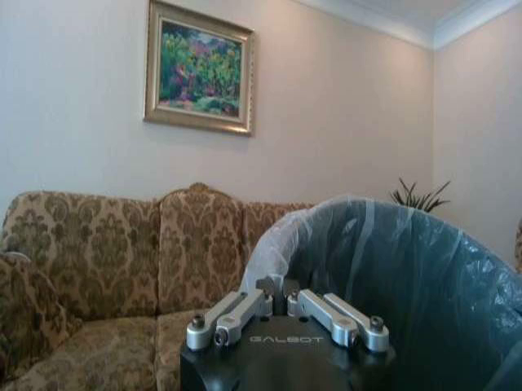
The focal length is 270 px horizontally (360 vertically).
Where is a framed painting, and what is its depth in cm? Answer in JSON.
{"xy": [200, 54], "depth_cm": 197.0}
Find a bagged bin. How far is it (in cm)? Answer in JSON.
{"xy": [446, 297], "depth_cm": 27.2}
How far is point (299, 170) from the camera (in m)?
2.291
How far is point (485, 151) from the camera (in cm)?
249.1
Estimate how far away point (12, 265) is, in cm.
99.9
